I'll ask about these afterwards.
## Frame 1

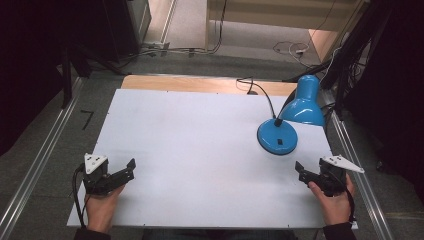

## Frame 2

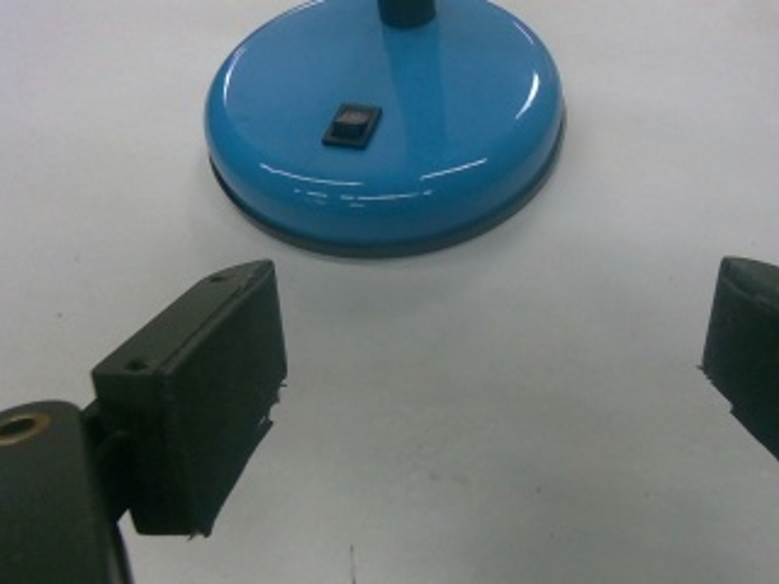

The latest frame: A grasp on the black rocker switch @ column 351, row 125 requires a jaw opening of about 1.4 centimetres.
